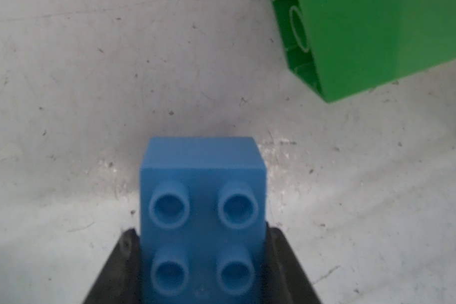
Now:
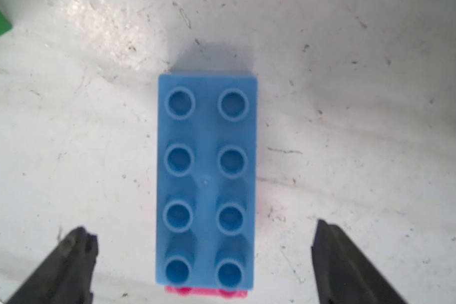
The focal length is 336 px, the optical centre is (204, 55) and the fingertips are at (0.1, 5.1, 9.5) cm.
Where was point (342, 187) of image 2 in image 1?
[401, 263]
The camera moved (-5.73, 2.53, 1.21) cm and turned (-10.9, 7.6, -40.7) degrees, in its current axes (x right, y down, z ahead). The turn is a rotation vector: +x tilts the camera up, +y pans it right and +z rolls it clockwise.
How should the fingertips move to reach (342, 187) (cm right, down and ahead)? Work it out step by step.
Same point in image 1: (401, 263)
Lens distortion: small
With the camera's turn undone = (401, 263) rotated by (10.9, -7.6, 40.7) degrees = (197, 232)
Shift in x = 197 - 342 = -145 px
Pixels from centre = 197 - 204 = -7 px
Depth = (focal length * move right - pixels from centre * move ahead) / shift = (336 * (-5.73) - (-7) * 1.21) / (-145) = (-1925.28 - (-8.47)) / (-145) = -1916.81 / (-145) = 13.2 cm
Right of the camera ~ 5.4 cm
Down from the camera ~ 4.9 cm
From the fingertips = (right, down, depth) - fingertips = (5.4, 4.9, 13.2) - (0.1, 5.1, 9.5) = (5.3, -0.2, 3.7) cm
If I closed now, would that point be between the fingertips? no
